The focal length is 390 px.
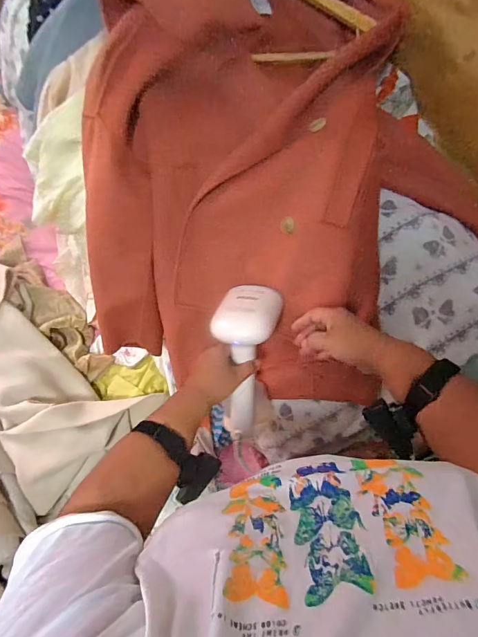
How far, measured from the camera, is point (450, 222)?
64.0cm

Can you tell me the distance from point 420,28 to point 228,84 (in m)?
0.325

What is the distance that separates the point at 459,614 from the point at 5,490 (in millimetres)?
878

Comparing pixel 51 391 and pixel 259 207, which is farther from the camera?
pixel 51 391

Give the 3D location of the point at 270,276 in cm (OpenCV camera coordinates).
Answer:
(5.1, -6.5, 64.2)

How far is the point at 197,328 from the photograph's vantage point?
0.690 m

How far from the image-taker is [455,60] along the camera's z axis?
0.645 m

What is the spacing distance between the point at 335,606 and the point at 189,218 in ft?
1.823

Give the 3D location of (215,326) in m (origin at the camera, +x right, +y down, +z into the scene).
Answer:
(-0.035, 0.014, 0.580)

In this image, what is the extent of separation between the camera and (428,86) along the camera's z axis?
717mm

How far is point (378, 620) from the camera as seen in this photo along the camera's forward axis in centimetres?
21.1

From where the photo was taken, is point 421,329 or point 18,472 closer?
point 421,329

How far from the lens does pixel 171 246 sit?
0.659 meters

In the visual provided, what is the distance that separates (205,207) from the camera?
640mm

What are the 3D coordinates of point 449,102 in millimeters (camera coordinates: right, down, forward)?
(361, -365, 702)

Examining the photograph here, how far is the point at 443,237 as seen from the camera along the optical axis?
61.8cm

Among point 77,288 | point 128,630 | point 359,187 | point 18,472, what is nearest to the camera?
point 128,630

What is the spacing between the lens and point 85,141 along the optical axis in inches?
24.77

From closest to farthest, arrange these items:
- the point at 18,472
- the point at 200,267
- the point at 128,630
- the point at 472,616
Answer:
the point at 472,616, the point at 128,630, the point at 200,267, the point at 18,472

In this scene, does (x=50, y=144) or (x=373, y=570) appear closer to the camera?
(x=373, y=570)

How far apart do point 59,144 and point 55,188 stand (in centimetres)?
8.4

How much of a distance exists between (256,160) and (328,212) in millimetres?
142

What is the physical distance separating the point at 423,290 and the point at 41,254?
87.4 centimetres
